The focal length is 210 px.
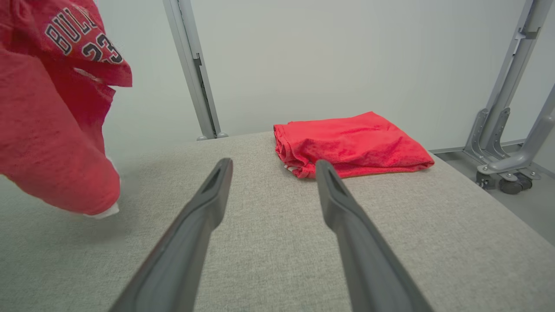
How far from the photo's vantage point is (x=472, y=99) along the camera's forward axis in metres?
0.735

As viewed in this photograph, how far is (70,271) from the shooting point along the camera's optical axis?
19.8cm

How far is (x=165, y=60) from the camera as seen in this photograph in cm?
59.8

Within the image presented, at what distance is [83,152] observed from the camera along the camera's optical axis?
0.178m

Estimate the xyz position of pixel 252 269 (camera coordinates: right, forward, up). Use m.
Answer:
(-0.022, 0.191, -0.104)

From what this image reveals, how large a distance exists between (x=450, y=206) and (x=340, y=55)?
0.534 m

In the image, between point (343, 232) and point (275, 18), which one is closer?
point (343, 232)

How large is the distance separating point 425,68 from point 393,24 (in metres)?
0.185

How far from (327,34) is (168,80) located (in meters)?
0.485

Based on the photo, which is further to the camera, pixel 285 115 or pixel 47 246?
pixel 285 115

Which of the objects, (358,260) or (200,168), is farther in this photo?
(200,168)

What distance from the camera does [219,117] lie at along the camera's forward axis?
0.706 metres

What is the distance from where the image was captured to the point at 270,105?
69.8 cm

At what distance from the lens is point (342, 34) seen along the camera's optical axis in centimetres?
60.2

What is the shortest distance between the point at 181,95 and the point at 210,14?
0.243 meters

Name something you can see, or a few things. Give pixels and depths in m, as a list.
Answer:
- garment [56,129]: 0.158 m
- metal post [195,69]: 0.628 m

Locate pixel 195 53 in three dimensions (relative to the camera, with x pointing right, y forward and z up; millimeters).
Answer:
(-229, 601, 291)

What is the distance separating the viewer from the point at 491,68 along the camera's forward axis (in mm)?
679
